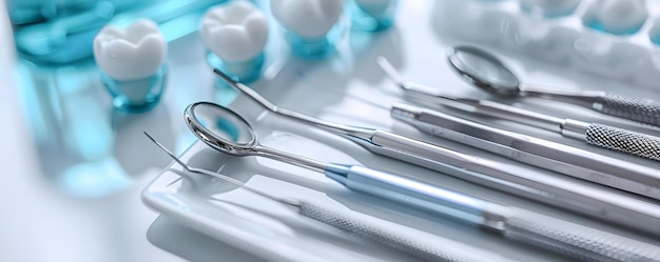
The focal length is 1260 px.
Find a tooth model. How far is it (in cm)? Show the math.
Position in the image: (132, 64)
Edge pixels: (125, 28), (140, 111)
Size in the image = sqrt((140 - 125)^2 + (111 - 28)^2) = 84 px
True size ≈ 2.3 cm
Distance from the camera = focal length * true size / size in the image = 1260 * 2.3 / 84 = 34.5 cm
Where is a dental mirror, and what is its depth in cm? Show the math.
Position in the image: (220, 128)
Edge pixels: (186, 108), (255, 146)
Size in the image = sqrt((255 - 186)^2 + (146 - 108)^2) = 79 px
True size ≈ 2.2 cm
Distance from the camera = focal length * true size / size in the image = 1260 * 2.2 / 79 = 35.1 cm
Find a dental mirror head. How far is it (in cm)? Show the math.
Position in the image: (483, 71)
Edge pixels: (448, 49), (519, 92)
Size in the image = sqrt((519 - 448)^2 + (92 - 49)^2) = 83 px
True size ≈ 2.4 cm
Distance from the camera = focal length * true size / size in the image = 1260 * 2.4 / 83 = 36.4 cm
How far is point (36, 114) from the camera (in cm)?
37.2
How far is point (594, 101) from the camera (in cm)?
35.7
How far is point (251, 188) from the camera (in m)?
0.33
